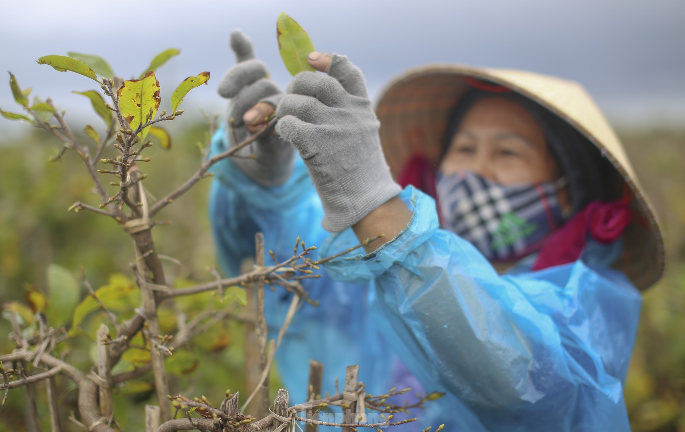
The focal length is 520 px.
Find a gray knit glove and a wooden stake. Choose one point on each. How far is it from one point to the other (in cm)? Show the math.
Gray knit glove: at (338, 141), depth ≈ 47.4 cm
Wooden stake: at (261, 330), depth ≈ 50.6 cm
Gap in the image plane ≈ 19.5 cm
Depth gap = 50.6 - 47.4 = 3.2 cm
Distance = sqrt(gap in the image plane^2 + depth gap^2) = sqrt(19.5^2 + 3.2^2) = 19.8 cm
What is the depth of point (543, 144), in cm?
75.1
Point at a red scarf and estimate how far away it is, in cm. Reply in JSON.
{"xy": [560, 239], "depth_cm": 67.8}
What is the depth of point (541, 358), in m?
0.506
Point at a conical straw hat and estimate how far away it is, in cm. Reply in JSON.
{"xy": [567, 99], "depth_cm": 66.4}
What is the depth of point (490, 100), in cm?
77.6
